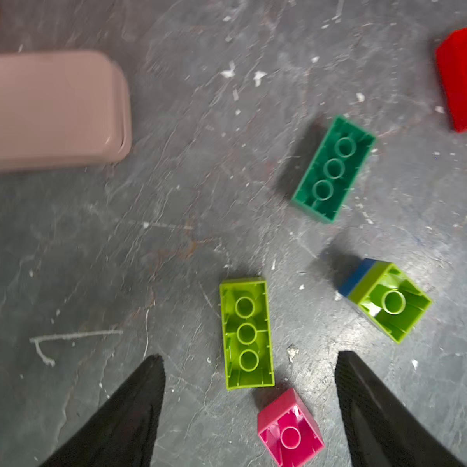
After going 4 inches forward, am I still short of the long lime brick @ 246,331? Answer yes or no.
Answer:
no
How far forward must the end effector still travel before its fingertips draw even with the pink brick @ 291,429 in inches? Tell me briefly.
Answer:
Something like 1.3 inches.
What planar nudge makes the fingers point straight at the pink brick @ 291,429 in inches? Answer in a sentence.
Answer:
Move the gripper 1.0 inches to the right and 4.0 inches down.
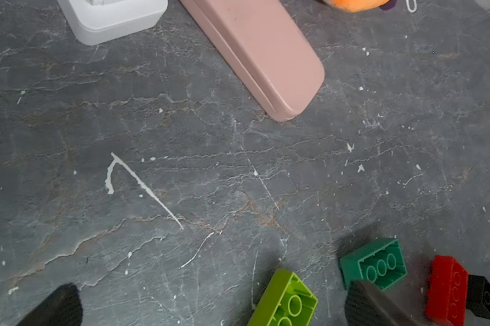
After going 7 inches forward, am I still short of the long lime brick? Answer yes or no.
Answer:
no
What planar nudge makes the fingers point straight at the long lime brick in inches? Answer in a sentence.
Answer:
Move the gripper 1.7 inches to the right and 4.7 inches down.
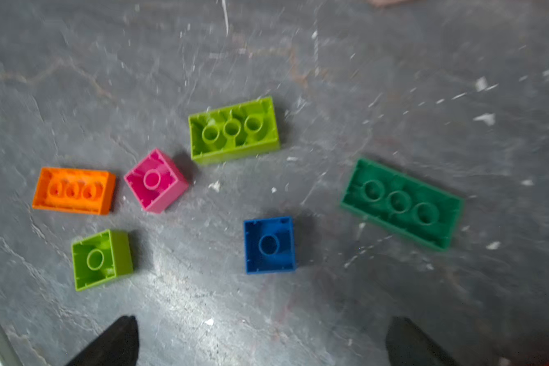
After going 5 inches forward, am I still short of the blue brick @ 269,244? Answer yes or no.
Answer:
no
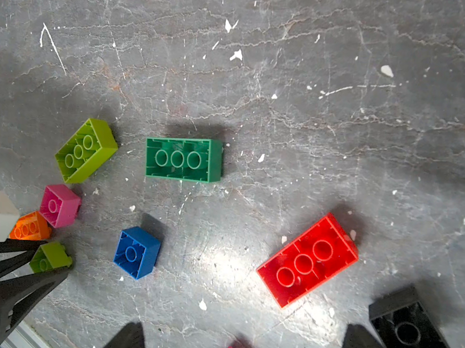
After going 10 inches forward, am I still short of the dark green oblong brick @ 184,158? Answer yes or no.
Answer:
no
